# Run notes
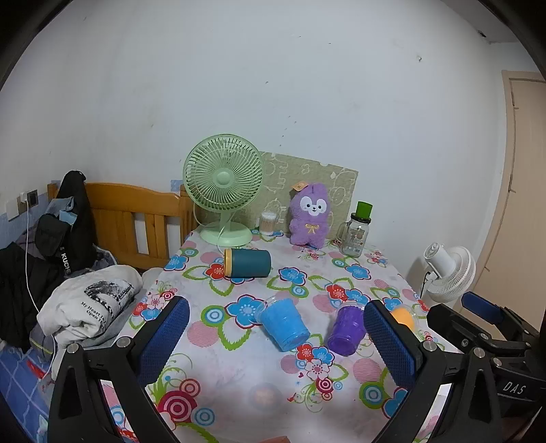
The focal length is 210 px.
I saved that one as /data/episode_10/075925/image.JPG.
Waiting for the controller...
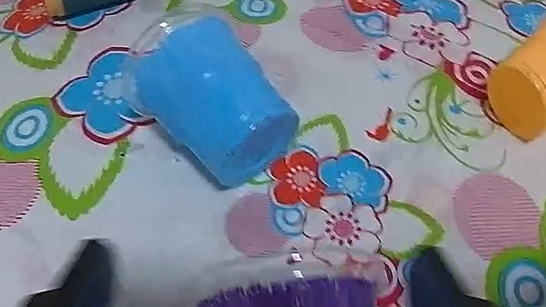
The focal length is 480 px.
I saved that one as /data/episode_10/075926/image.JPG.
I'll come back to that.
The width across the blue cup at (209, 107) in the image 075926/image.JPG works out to 62 mm.
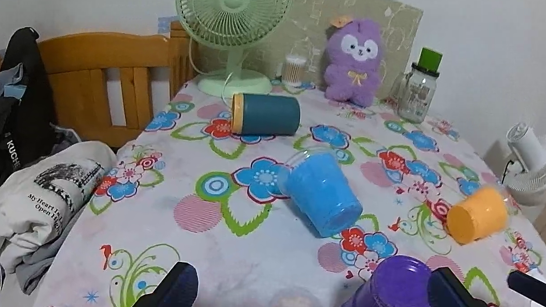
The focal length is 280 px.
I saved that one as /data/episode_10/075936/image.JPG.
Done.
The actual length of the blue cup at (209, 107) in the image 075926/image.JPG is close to 99 mm.
